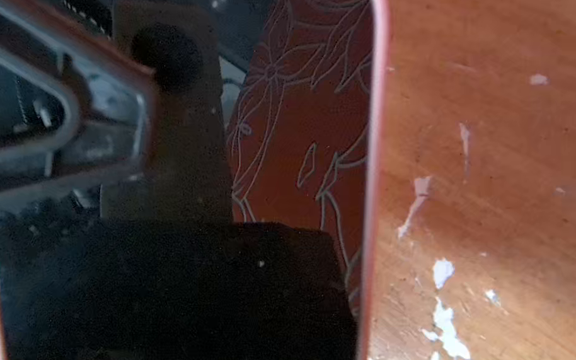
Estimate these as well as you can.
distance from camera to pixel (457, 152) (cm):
16
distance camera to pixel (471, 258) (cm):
17
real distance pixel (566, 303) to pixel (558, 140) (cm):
5
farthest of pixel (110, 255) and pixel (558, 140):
pixel (558, 140)
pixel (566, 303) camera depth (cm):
16
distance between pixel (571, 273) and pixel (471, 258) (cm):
3
